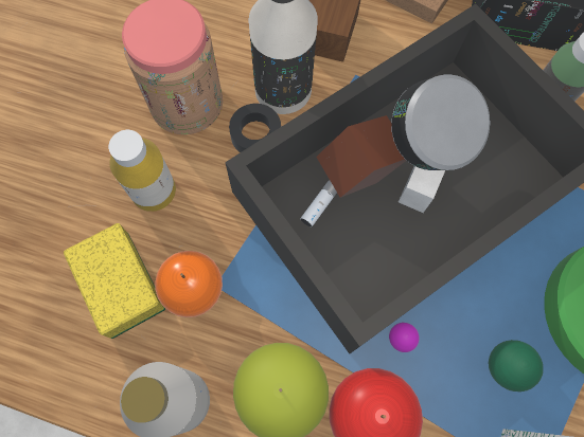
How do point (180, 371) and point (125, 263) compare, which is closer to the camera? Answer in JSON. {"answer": "point (180, 371)"}
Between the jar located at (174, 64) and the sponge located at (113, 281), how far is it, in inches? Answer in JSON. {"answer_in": 8.1}
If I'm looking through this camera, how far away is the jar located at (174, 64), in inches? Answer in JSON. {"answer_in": 18.8}
